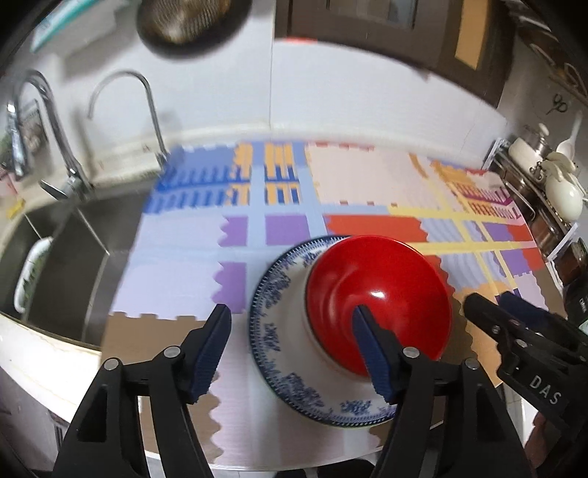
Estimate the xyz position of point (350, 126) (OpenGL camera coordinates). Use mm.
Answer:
(132, 279, -443)

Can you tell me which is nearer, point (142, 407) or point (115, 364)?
point (115, 364)

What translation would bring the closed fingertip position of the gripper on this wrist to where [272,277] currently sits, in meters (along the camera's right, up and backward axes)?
(-0.019, 0.007, -0.098)

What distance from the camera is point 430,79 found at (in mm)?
329

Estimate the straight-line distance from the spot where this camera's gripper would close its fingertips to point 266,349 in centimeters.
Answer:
7.8

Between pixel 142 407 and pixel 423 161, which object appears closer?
pixel 142 407

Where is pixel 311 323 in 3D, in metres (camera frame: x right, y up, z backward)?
(0.012, -0.045, -0.135)

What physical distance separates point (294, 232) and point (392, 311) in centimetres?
16.8

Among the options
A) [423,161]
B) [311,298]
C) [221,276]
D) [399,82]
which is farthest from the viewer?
[423,161]

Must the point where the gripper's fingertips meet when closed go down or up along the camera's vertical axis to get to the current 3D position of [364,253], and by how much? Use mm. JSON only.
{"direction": "up", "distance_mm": 32}

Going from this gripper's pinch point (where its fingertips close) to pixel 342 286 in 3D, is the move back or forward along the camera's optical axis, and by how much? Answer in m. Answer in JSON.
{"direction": "forward", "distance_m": 0.047}

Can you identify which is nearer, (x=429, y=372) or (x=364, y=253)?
(x=429, y=372)

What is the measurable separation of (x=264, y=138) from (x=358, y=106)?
220 mm

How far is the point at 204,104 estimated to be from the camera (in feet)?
1.203

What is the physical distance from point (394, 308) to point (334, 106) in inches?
16.61

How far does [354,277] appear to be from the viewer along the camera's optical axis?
18.1 cm

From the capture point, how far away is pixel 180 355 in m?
0.069

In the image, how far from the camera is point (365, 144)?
0.463m

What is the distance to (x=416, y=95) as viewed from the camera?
0.370m

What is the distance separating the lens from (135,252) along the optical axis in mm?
271

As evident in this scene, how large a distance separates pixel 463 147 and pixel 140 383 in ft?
2.595

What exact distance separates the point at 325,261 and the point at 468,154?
688mm

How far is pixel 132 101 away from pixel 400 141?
62.5cm

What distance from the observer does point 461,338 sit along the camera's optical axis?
212 mm

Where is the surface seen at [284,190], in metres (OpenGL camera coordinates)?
(-0.011, 0.097, -0.357)

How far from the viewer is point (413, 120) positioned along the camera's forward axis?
0.425 m

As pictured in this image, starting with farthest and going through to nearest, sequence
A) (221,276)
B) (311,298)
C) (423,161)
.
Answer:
1. (423,161)
2. (221,276)
3. (311,298)
